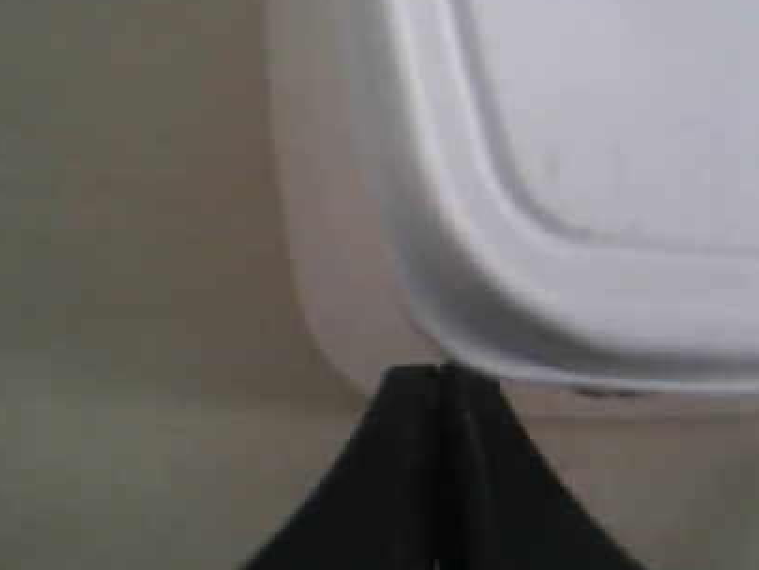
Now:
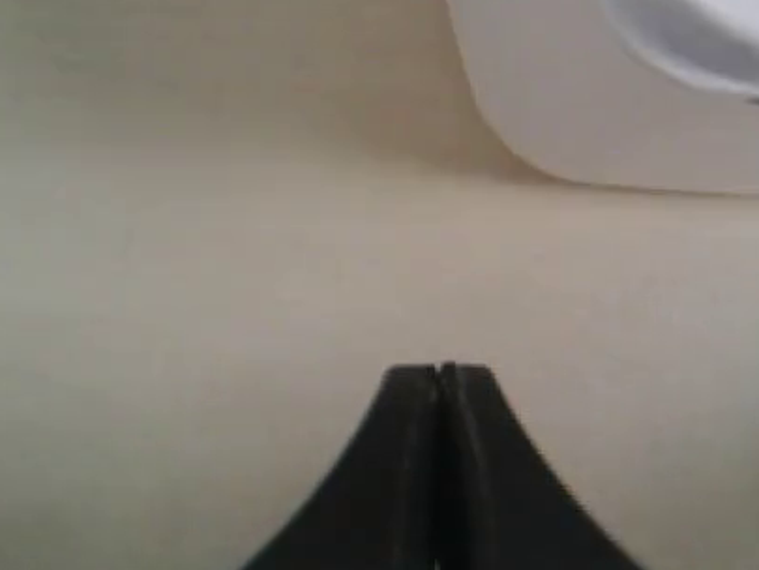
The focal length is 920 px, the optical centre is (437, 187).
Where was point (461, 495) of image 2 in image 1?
on the gripper
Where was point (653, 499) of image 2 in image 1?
out of view
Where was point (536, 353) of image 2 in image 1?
hidden
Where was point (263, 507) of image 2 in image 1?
out of view
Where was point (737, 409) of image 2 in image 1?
out of view
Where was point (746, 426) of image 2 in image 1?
out of view
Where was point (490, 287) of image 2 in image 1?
hidden
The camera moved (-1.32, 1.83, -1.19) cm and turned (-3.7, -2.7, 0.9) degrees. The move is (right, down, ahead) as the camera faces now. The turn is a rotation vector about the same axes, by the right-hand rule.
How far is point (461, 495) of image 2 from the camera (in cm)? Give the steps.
In image 1: it moves with the camera, so can't triangulate
Depth by eye ≈ 8.6 cm
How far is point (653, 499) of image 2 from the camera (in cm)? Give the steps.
In image 1: out of view, so can't triangulate
Depth by eye ≈ 16.8 cm
